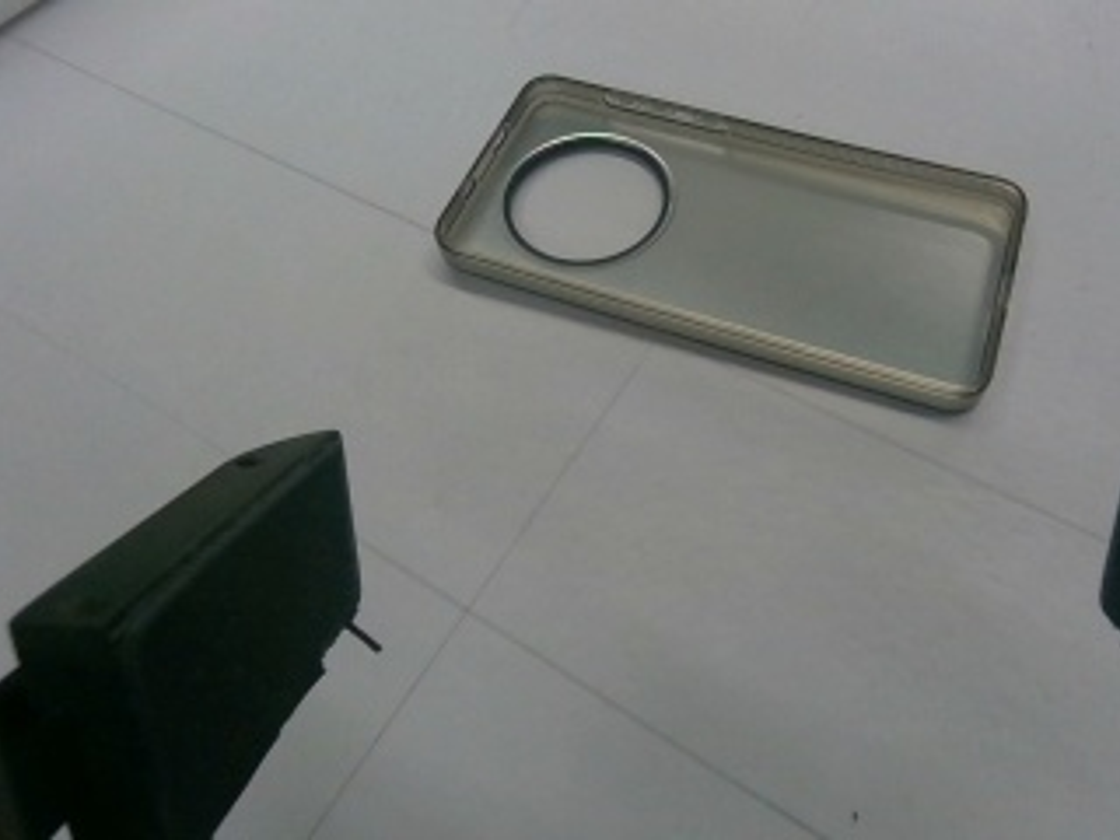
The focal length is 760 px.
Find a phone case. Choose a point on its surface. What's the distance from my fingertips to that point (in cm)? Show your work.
Where the fingertips would meet: at (716, 463), depth ≈ 11.2 cm
Phone case: at (740, 239), depth ≈ 23.8 cm
Forward = object depth - fingertip depth = 23.8 - 11.2 = 12.6 cm
Right of the fingertips ≈ 1.7 cm
Down from the fingertips ≈ -6.3 cm
Total distance = √(forward² + right² + down²) = √(12.6² + 1.7² + (-6.3)²) = 14.2 cm
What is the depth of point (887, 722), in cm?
17.2
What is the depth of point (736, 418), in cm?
21.1
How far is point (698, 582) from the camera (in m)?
0.190
